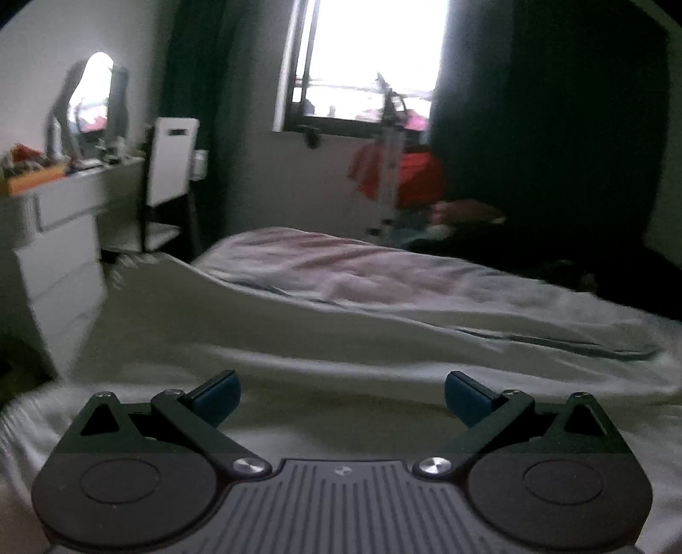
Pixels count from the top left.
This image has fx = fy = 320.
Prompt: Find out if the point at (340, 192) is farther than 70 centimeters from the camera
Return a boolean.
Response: True

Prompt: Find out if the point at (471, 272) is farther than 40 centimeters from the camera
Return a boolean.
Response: True

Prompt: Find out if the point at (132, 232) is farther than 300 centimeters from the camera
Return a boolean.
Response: False

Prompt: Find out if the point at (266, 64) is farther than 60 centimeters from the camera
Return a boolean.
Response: True

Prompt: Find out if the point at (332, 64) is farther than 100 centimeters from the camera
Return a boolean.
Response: True

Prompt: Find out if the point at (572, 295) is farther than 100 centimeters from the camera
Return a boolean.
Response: False

